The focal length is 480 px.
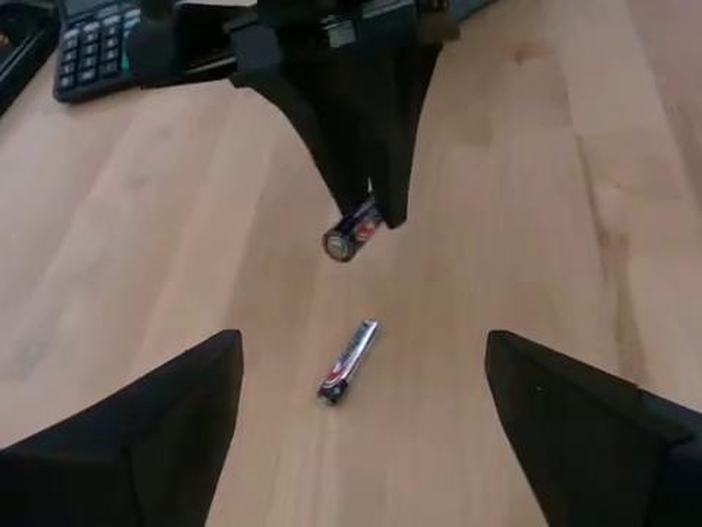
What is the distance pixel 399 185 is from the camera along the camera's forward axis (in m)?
0.192

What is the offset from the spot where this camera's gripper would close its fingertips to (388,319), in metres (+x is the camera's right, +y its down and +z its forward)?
(0.013, 0.008, 0.126)

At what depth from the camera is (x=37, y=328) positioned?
279mm

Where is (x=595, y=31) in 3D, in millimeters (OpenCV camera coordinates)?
(169, -160, 333)

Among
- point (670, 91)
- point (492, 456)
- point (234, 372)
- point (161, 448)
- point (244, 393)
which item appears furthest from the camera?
point (670, 91)

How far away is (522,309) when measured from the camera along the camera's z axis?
0.225 m

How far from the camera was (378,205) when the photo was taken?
19.4 cm

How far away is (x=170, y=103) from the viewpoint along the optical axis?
1.300 feet

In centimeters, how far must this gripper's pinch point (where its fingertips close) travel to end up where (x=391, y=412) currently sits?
11.0

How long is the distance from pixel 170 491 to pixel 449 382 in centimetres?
16.2

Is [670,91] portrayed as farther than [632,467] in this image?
Yes

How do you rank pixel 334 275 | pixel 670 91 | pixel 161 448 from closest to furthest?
pixel 161 448 < pixel 334 275 < pixel 670 91

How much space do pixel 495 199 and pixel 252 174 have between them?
0.521 ft

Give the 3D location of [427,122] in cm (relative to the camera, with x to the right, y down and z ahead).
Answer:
(5.0, -9.3, 31.5)

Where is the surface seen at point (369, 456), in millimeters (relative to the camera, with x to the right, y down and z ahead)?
(8, 81, 200)

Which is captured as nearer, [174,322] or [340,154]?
[340,154]

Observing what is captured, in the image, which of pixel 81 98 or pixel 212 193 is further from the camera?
pixel 81 98

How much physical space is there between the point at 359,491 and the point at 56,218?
0.292 meters

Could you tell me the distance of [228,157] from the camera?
13.25 inches

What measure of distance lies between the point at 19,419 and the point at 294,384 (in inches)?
6.07

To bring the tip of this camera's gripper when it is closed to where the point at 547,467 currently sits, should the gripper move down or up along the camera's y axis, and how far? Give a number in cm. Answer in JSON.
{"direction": "down", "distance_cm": 1.8}

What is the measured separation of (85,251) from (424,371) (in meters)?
0.239

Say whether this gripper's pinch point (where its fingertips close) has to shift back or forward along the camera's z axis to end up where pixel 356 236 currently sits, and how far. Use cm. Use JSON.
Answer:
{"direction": "forward", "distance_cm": 7.3}

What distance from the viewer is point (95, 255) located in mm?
307

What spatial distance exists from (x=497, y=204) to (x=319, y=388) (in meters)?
0.139

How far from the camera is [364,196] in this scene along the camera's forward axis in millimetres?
204

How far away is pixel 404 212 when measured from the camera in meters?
0.201
